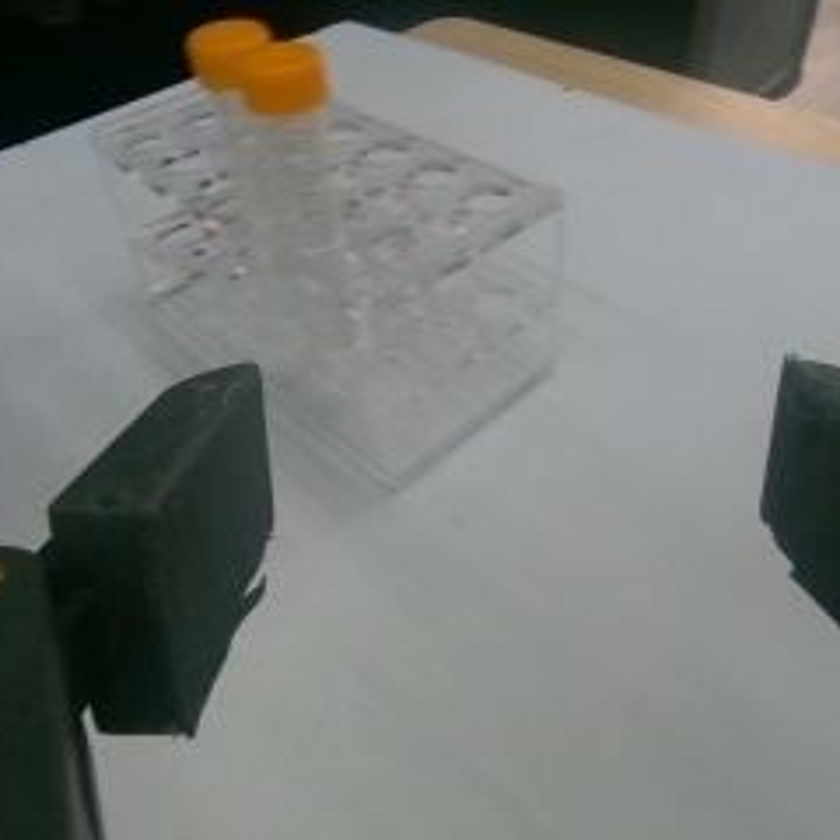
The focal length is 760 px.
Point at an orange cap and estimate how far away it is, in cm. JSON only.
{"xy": [281, 71], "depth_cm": 17.8}
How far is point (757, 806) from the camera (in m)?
0.17
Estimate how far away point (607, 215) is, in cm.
35.4
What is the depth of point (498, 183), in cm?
23.8
